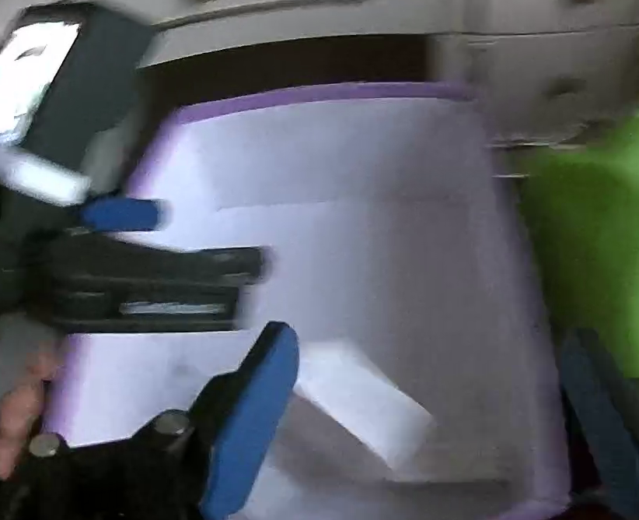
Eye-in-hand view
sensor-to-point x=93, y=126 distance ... 13.8 centimeters
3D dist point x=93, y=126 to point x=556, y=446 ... 21.0 centimeters
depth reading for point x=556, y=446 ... 17.2 centimeters
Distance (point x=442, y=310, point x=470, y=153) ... 11.6 centimeters
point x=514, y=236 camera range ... 24.5 centimeters
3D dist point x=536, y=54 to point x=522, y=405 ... 37.7 centimeters
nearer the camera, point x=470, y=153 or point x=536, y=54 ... Point x=470, y=153
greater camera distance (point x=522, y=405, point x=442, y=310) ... Point x=442, y=310
